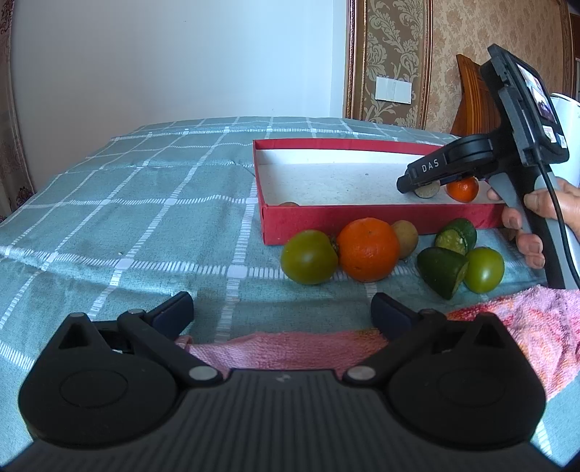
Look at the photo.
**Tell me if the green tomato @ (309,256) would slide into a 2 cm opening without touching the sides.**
No

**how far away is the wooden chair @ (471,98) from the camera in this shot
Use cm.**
About 88.4 cm

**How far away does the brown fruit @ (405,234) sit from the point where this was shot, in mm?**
About 185 mm

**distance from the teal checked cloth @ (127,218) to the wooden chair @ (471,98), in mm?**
About 1319 mm

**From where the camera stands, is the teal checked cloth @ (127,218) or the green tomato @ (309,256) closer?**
The green tomato

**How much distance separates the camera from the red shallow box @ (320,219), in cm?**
About 19.3 cm

